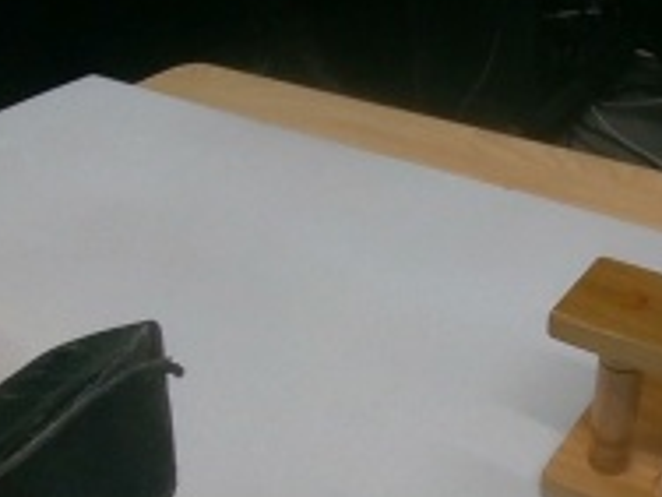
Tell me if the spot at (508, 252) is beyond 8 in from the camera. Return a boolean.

true

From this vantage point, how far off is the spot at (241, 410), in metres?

about 0.322 m

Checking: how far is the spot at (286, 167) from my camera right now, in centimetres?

about 50.2 cm

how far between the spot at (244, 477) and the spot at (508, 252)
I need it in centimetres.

about 17.8 cm

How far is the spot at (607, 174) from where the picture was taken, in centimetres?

about 48.0 cm

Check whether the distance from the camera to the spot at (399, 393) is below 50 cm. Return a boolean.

true

